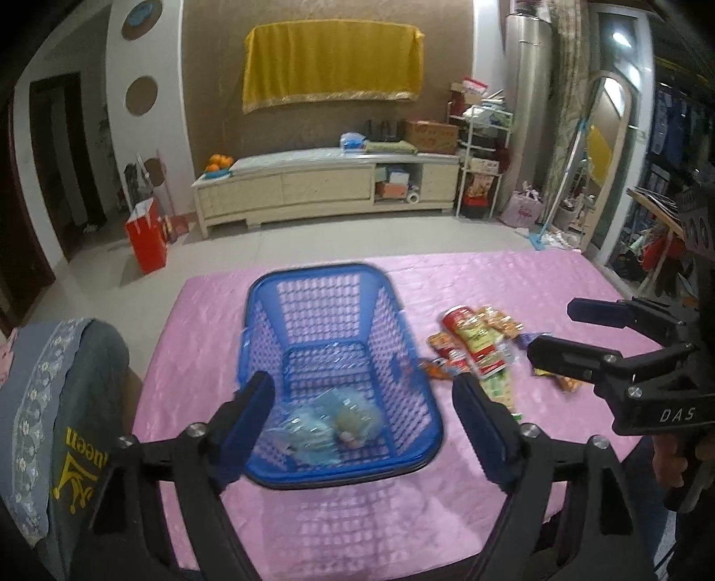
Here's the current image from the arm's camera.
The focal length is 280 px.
### How far is the point at x=553, y=246 from me, looking through this camera (cm)? A rough figure will do.
156 cm

### what depth is the point at x=565, y=210 at
Report lengths in cm. A rough figure will do.
174 cm

### Which sits closer to the camera, the point at x=329, y=355 or the point at x=403, y=98, in this frame?
The point at x=329, y=355

### Between the point at x=463, y=226 and the point at x=565, y=210, how far is it (cm)? A rough figure will do.
107 cm

### What distance separates the point at x=463, y=226 from the camera (cm)? A rough figure will do.
170 cm

### Could you estimate how far the point at x=199, y=134 is from the camera (cm)? A rough figure will do.
141 cm

### Checking: how far is the point at x=329, y=355 from the point at x=199, y=134 (cm)? A rough figure will do.
193 cm

